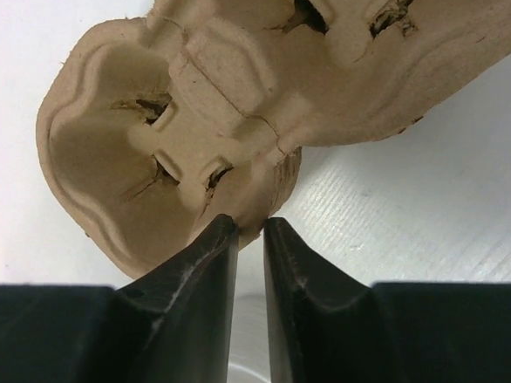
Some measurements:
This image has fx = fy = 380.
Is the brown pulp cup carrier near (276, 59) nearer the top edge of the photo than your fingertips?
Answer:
yes
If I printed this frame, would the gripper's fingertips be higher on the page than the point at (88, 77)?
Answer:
no
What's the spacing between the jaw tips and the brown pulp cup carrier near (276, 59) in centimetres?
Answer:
6.3
